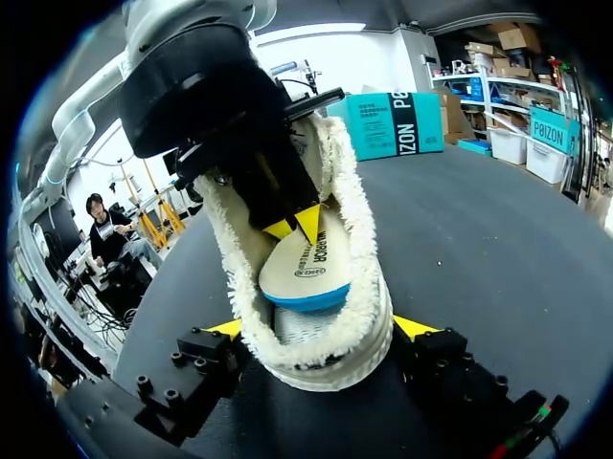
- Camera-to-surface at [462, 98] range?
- 1.710 m
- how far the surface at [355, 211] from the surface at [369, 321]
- 0.051 m
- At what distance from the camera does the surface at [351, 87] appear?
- 2.505 m
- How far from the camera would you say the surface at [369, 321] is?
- 0.062 m
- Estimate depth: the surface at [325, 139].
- 0.108 m
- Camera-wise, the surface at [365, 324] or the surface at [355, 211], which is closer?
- the surface at [365, 324]
